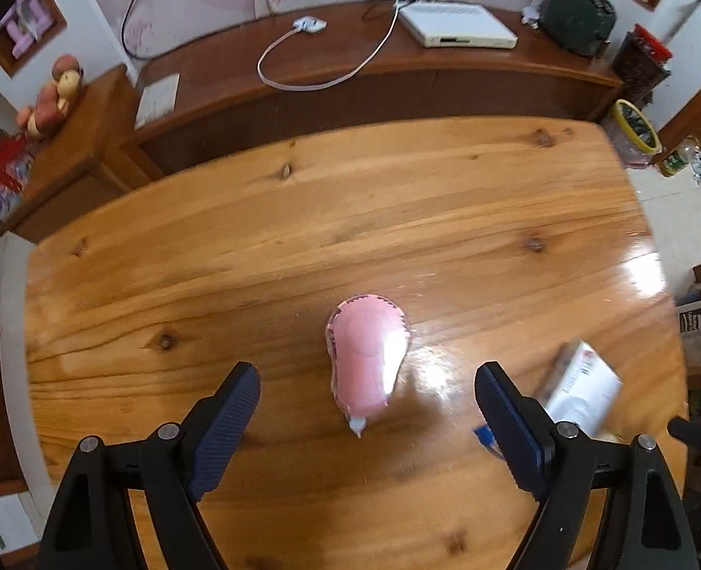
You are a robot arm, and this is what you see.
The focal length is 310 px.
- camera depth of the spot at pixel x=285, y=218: 7.8 inches
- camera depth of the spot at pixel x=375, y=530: 5.9 inches
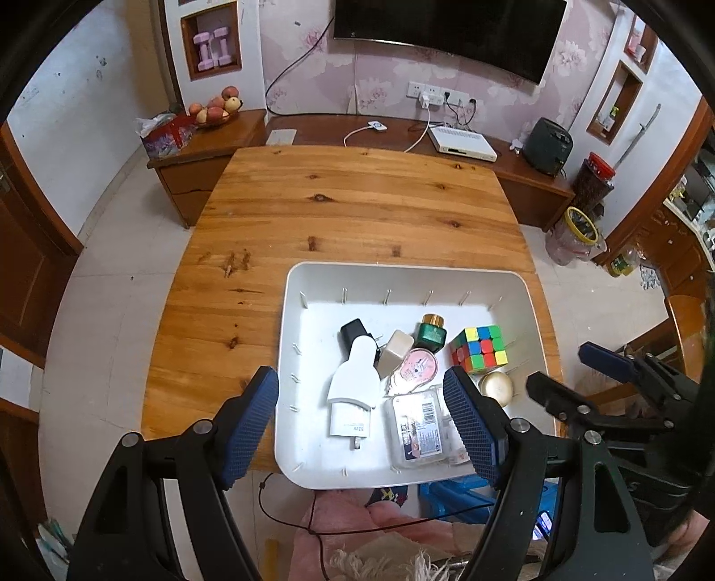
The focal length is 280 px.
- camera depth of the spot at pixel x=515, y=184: 44.7 inches
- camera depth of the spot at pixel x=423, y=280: 13.2 inches
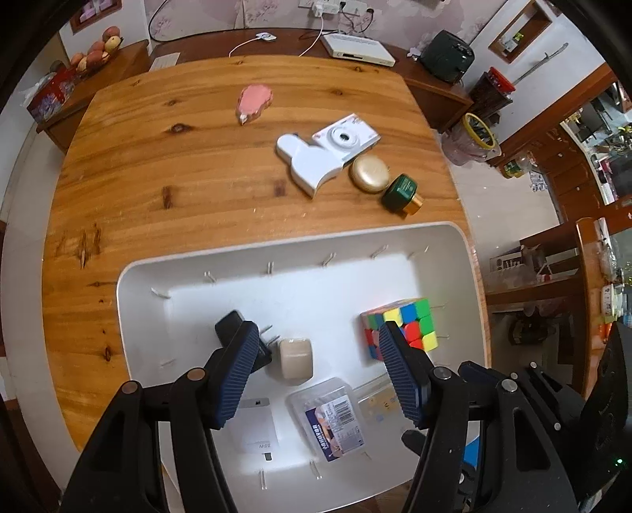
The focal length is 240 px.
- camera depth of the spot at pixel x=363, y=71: 14.0 inches
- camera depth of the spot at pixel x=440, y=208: 12.4 inches
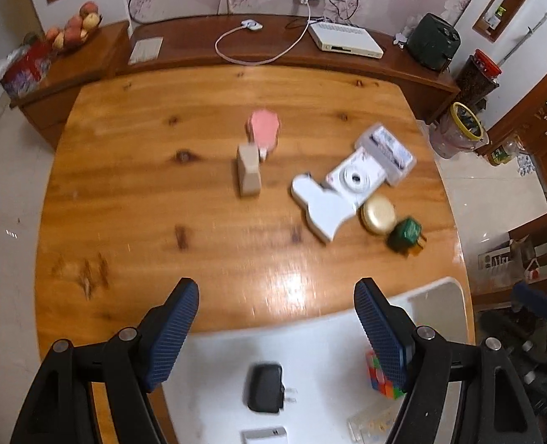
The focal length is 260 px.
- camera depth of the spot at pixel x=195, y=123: 13.0 inches
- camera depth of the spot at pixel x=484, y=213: 46.7 inches
